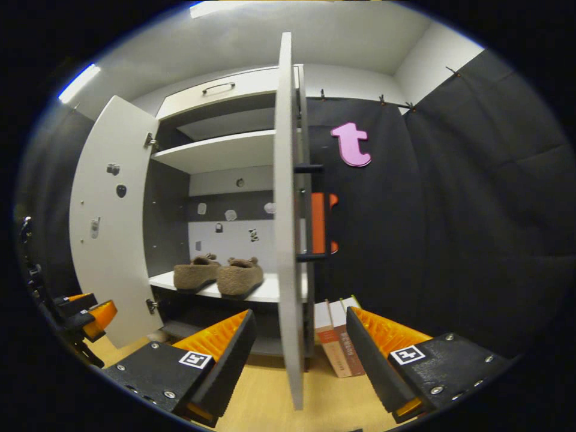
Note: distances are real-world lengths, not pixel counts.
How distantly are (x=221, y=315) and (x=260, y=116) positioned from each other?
845mm

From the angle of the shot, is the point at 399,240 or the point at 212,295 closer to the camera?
the point at 212,295

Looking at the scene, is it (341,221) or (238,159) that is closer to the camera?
(238,159)

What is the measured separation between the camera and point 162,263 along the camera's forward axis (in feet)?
1.841

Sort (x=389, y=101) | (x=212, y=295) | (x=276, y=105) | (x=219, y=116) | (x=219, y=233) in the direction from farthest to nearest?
(x=389, y=101)
(x=219, y=233)
(x=219, y=116)
(x=212, y=295)
(x=276, y=105)

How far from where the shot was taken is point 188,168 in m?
0.678

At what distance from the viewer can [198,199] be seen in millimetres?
763

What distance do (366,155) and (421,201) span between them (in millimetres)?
392

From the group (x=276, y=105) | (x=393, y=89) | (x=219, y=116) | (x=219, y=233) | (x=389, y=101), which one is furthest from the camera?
(x=393, y=89)

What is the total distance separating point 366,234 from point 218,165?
0.721 meters

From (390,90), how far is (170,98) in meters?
1.929

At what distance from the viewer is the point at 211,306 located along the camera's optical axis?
2.214 ft

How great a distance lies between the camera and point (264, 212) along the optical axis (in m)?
0.737

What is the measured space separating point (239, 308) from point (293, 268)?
2.211 feet

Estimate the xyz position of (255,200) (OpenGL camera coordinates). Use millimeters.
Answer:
(-129, 71, -743)

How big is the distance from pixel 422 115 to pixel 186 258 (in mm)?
1511

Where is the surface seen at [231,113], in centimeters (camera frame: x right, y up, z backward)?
(-20.1, 40.7, -56.1)

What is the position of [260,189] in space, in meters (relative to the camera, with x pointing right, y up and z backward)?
(-0.108, 0.117, -0.743)

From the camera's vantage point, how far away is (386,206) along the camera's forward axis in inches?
32.37

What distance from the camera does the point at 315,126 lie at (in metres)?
0.904

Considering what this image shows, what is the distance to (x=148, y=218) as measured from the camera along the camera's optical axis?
0.505 metres

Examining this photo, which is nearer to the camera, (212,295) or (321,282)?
(212,295)

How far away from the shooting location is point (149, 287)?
455 mm
